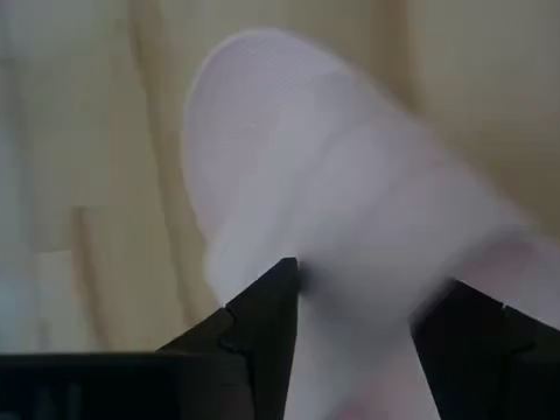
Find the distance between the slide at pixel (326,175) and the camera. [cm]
12.1 cm
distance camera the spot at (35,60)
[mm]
257 mm
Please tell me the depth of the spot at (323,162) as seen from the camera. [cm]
12.4 cm
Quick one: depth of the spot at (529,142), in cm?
11.8 cm
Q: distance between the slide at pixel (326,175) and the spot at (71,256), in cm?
21.0 cm
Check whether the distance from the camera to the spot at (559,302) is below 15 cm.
yes
